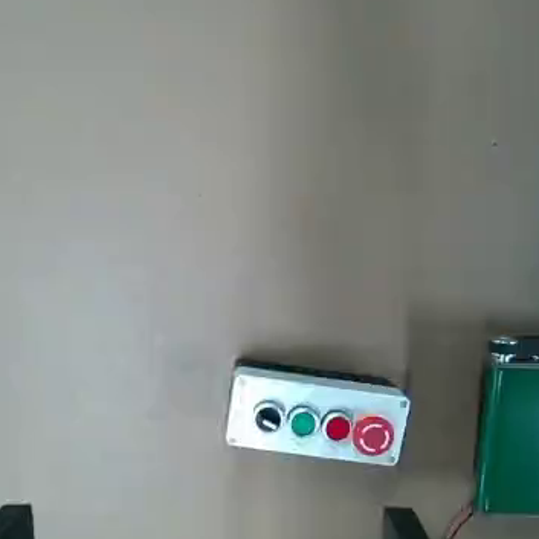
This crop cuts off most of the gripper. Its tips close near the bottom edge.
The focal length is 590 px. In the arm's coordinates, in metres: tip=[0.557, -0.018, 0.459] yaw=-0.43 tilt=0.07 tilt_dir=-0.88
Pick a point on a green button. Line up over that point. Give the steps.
Green button: pixel (304, 422)
Where the gripper would land: (216, 304)
Error right in the picture ≈ 0.082 m
Error up in the picture ≈ -0.102 m
Picture right, in the arm's axes = (cos(yaw), sin(yaw)) = (cos(-0.43), sin(-0.43)) = (0.909, -0.417)
Picture up, in the arm's axes = (-sin(yaw), cos(yaw)) = (0.417, 0.909)
Move = error right × picture right + error up × picture up = 0.082 × (0.909, -0.417) + (-0.102) × (0.417, 0.909) = (0.032, -0.127) m
Target = tip + move = (0.557, -0.018) + (0.032, -0.127) = (0.589, -0.145) m
Length of the move = √(0.032² + (-0.127)²) = 0.131 m
Lined up before the move (within 0.02 m)? 0.131 ≥ 0.02, so no
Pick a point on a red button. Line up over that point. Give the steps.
Red button: pixel (371, 431)
Where the gripper would land: (216, 304)
Error right in the picture ≈ 0.144 m
Error up in the picture ≈ -0.110 m
Picture right, in the arm's axes = (cos(yaw), sin(yaw)) = (cos(-0.43), sin(-0.43)) = (0.909, -0.417)
Picture up, in the arm's axes = (-sin(yaw), cos(yaw)) = (0.417, 0.909)
Move = error right × picture right + error up × picture up = 0.144 × (0.909, -0.417) + (-0.110) × (0.417, 0.909) = (0.085, -0.160) m
Target = tip + move = (0.557, -0.018) + (0.085, -0.160) = (0.642, -0.178) m
Length of the move = √(0.085² + (-0.160)²) = 0.181 m
Lined up before the move (within 0.02 m)? 0.181 ≥ 0.02, so no
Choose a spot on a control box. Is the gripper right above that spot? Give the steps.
Control box: pixel (341, 416)
Where the gripper would land: (216, 304)
Error right in the picture ≈ 0.117 m
Error up in the picture ≈ -0.098 m
Picture right, in the arm's axes = (cos(yaw), sin(yaw)) = (cos(-0.43), sin(-0.43)) = (0.909, -0.417)
Picture up, in the arm's axes = (-sin(yaw), cos(yaw)) = (0.417, 0.909)
Move = error right × picture right + error up × picture up = 0.117 × (0.909, -0.417) + (-0.098) × (0.417, 0.909) = (0.065, -0.138) m
Target = tip + move = (0.557, -0.018) + (0.065, -0.138) = (0.622, -0.156) m
Length of the move = √(0.065² + (-0.138)²) = 0.153 m
Lined up (within 0.02 m)? 0.153 ≥ 0.02, so no
